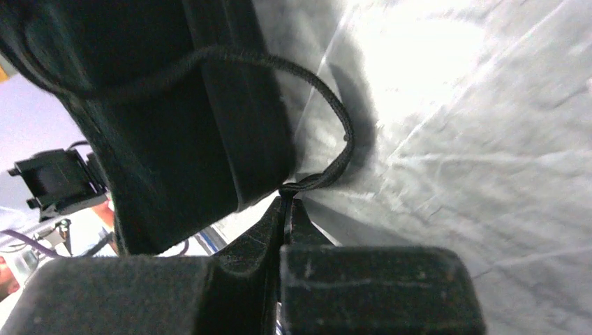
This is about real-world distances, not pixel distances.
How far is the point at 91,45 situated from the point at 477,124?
0.104 metres

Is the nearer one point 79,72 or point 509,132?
point 509,132

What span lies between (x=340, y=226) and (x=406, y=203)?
4.3cm

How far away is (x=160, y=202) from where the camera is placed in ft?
0.353

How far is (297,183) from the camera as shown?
136mm

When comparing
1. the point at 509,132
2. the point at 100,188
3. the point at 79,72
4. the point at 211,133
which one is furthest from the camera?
the point at 100,188

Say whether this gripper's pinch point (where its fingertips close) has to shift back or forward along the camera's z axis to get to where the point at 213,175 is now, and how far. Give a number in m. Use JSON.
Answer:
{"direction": "back", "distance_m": 0.032}

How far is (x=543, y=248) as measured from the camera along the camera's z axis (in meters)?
0.068

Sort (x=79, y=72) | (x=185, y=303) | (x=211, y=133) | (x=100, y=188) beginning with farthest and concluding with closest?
(x=100, y=188), (x=211, y=133), (x=79, y=72), (x=185, y=303)

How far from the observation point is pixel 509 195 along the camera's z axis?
0.068 metres

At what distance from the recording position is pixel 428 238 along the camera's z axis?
9.4cm

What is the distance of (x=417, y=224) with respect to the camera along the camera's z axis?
0.311ft

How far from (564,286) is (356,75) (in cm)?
7.2

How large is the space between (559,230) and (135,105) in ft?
0.383

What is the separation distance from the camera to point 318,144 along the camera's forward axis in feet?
0.375

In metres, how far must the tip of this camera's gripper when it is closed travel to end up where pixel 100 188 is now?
0.406

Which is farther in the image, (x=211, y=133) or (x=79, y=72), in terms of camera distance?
(x=211, y=133)

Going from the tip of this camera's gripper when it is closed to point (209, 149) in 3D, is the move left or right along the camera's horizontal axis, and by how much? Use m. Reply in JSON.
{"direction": "left", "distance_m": 0.029}

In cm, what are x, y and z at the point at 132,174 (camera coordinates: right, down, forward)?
(-5.6, 0.3, 10.0)

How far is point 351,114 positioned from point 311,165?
0.119 feet

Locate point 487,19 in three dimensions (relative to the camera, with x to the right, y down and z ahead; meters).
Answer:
(0.035, -0.027, 0.056)

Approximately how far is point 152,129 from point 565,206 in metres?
0.112

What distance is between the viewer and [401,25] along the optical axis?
2.69 inches

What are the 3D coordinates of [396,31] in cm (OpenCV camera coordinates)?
(2.2, -3.1, 7.0)

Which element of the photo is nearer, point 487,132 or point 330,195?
point 487,132

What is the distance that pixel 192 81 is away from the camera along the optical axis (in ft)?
0.341

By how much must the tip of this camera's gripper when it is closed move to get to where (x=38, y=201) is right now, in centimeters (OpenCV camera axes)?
(-32.2, 2.5, 22.4)
